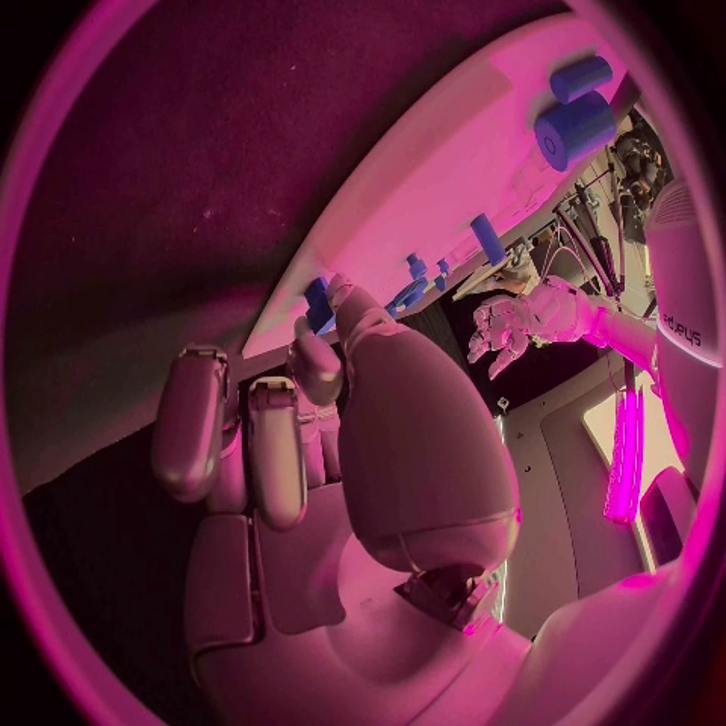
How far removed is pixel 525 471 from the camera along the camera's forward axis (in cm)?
157.0

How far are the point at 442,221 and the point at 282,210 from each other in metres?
0.101

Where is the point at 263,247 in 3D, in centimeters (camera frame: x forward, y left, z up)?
(8.6, 4.5, 4.4)

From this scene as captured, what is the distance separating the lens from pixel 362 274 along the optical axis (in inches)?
4.98

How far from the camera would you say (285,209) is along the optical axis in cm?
7.5

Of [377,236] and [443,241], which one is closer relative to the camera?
[377,236]

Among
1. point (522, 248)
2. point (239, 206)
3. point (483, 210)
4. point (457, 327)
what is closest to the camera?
point (239, 206)

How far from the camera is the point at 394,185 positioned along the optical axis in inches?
2.72

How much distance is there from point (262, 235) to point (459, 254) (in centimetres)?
26.3

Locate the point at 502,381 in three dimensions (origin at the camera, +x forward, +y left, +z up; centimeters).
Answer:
(252.0, -211.5, -22.6)

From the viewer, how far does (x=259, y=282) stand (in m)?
0.106

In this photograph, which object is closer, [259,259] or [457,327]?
[259,259]

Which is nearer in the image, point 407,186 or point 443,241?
point 407,186

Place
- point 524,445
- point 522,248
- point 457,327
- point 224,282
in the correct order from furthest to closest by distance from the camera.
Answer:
point 457,327
point 524,445
point 522,248
point 224,282

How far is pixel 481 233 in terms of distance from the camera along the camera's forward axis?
0.455 ft

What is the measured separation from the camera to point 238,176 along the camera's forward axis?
50 millimetres

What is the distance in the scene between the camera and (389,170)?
0.067 m

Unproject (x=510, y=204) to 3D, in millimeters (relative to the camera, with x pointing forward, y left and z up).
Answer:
(180, -188, 155)

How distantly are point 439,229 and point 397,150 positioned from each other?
0.251 ft

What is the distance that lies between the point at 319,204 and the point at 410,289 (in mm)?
222

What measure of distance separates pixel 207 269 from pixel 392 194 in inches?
3.30

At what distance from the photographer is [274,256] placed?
0.096 m

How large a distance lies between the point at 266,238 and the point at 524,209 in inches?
13.13
